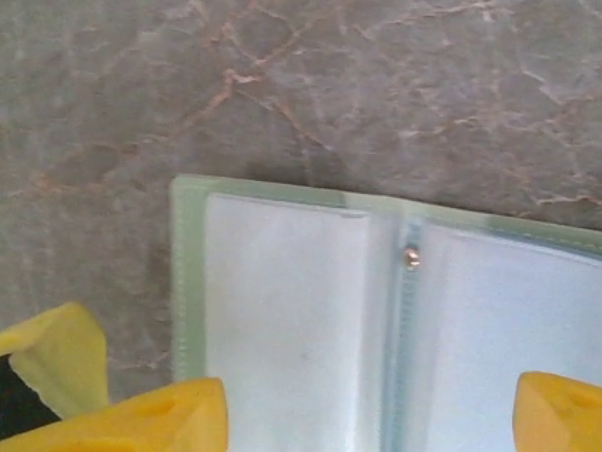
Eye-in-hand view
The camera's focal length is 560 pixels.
Q1. Along the approach vector, what's the offset from the TCP to the card holder at (370,328), in centimetres?
A1. 5.9cm

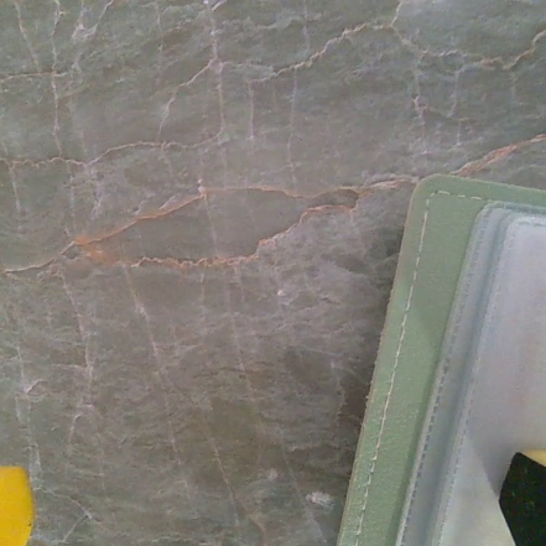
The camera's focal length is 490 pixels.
Q2. Along the approach vector, what's the offset from the TCP to the sage-green card holder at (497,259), in centimetres?
A2. 1.9cm

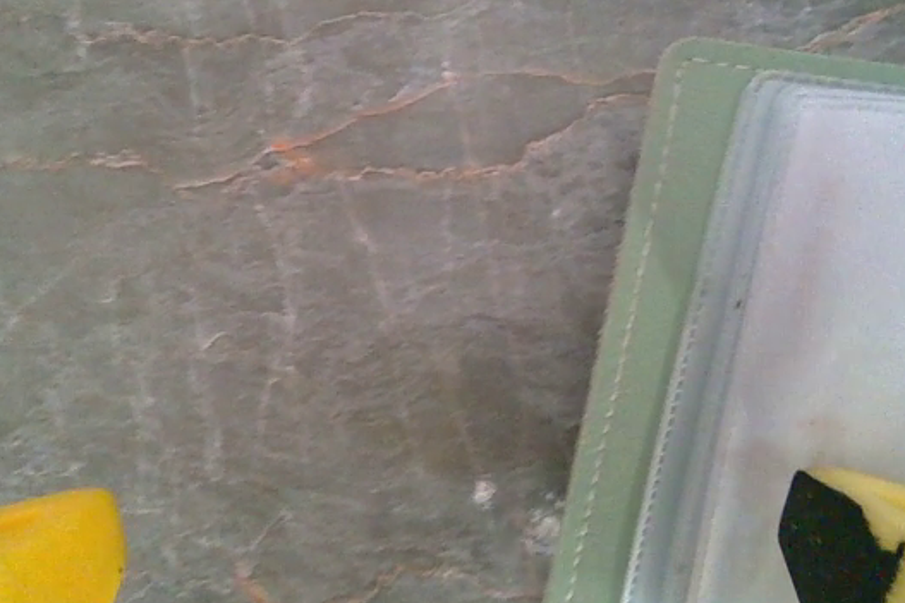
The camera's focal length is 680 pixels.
Q3. Along the approach vector, what's the offset from the TCP to the sage-green card holder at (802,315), in centimetres?
A3. 1.2cm

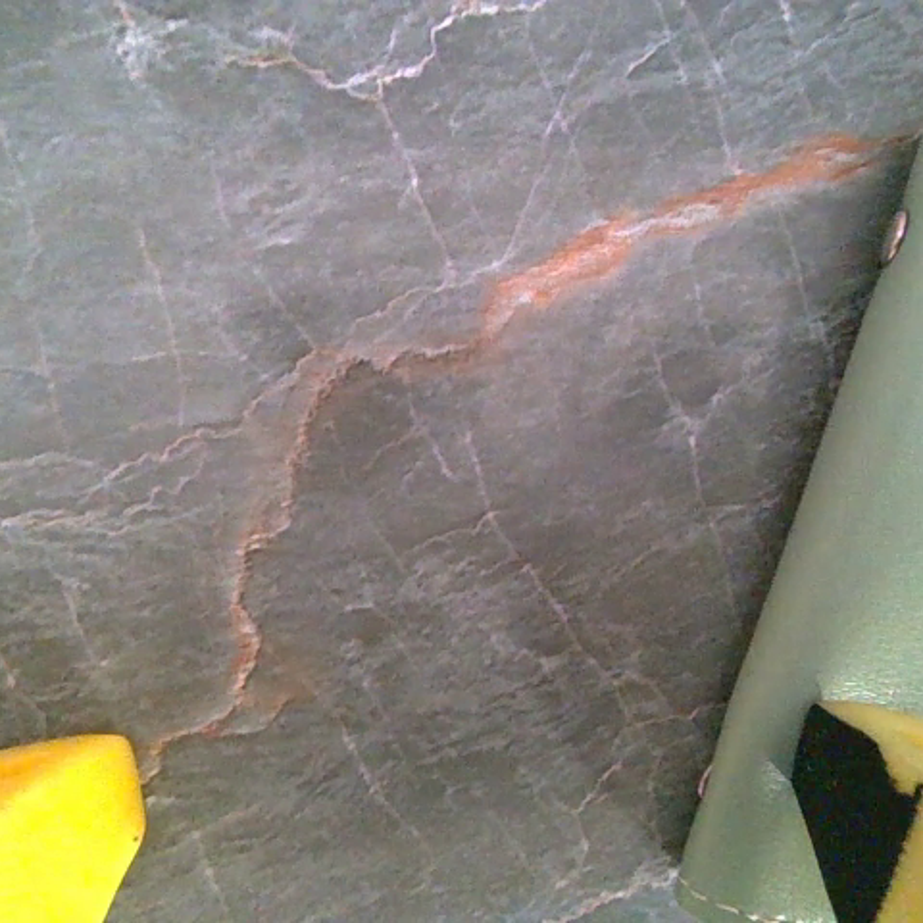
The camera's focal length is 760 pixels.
Q4. Along the approach vector, what's the offset from the TCP to the small metal stud at (895,235), in centimetres?
A4. 2.3cm

